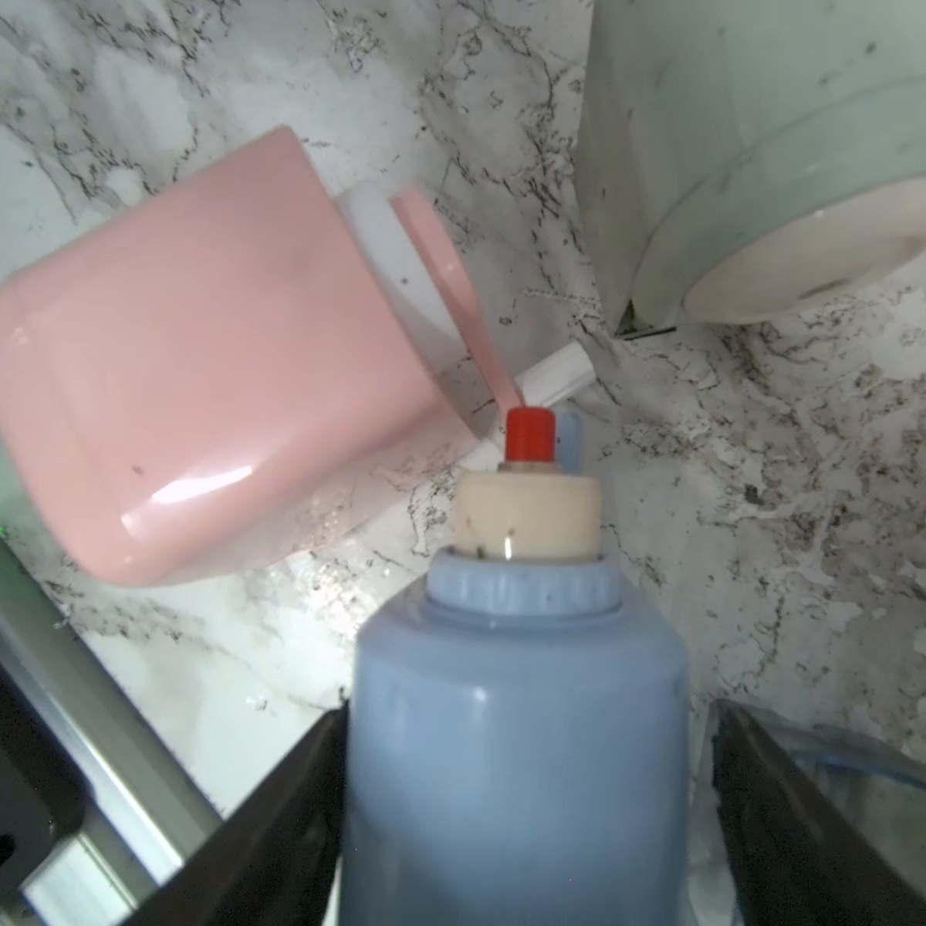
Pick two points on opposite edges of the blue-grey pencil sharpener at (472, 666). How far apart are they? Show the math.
True size ≈ 4.7 cm
Edges: (355, 663), (688, 673)
Apparent size = √((688 − 355)² + (673 − 663)²) = 333 px
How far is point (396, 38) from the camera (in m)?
0.168
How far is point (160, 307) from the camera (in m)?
0.079
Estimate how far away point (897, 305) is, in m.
0.160
